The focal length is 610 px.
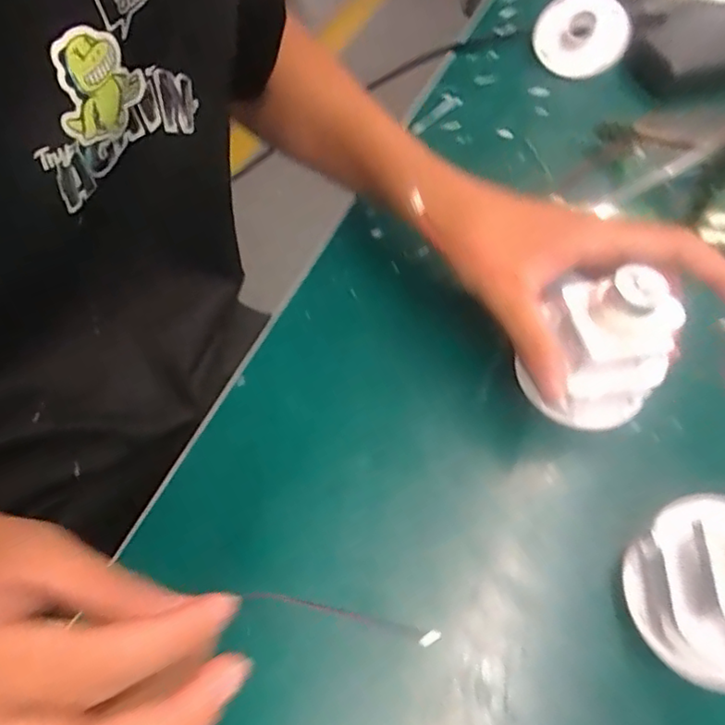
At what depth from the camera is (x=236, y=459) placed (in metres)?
0.330

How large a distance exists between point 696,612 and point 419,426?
15.6 centimetres

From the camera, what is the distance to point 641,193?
46.0 cm

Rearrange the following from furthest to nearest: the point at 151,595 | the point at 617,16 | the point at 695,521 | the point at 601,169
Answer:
1. the point at 617,16
2. the point at 601,169
3. the point at 695,521
4. the point at 151,595

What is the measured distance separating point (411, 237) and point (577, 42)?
24.9 cm

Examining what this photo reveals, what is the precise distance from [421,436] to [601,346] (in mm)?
106

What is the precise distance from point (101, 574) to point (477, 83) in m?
0.492

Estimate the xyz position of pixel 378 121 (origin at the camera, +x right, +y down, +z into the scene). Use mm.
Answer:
(9, -144, 372)

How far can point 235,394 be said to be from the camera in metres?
0.350

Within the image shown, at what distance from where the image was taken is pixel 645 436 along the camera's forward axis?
1.201ft

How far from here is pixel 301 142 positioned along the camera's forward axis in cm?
40.9

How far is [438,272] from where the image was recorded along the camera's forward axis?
0.417 meters

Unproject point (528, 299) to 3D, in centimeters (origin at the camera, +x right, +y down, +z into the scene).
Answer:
(8.4, -3.2, 31.7)

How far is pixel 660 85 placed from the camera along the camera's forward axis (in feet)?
1.710

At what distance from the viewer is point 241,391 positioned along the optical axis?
0.352 meters

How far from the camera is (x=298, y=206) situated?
744 mm

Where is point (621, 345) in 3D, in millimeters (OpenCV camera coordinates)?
(122, -8, 297)

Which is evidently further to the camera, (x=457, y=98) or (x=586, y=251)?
(x=457, y=98)

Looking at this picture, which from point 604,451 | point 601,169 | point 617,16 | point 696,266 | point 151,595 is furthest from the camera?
point 617,16

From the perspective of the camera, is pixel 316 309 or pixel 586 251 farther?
pixel 316 309

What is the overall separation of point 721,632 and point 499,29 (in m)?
0.537

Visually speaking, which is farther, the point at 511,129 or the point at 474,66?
the point at 474,66

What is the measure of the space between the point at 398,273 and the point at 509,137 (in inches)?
6.64
